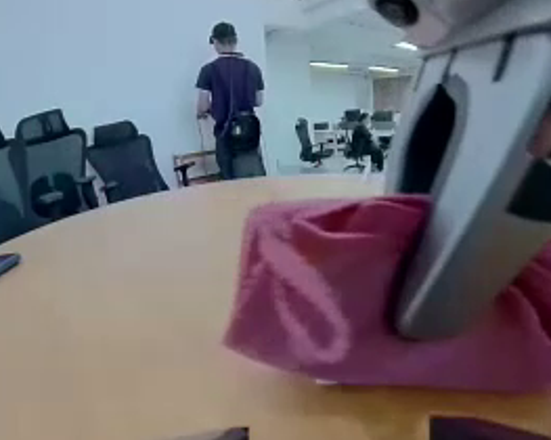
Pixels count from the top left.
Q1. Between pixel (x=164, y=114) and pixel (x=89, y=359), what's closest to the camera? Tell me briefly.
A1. Closer: pixel (x=89, y=359)

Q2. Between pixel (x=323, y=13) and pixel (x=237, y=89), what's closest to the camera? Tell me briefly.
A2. Closer: pixel (x=237, y=89)

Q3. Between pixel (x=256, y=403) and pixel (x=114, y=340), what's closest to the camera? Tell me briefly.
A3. Closer: pixel (x=256, y=403)

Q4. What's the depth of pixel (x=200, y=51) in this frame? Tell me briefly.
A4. Somewhere near 3.06 metres.

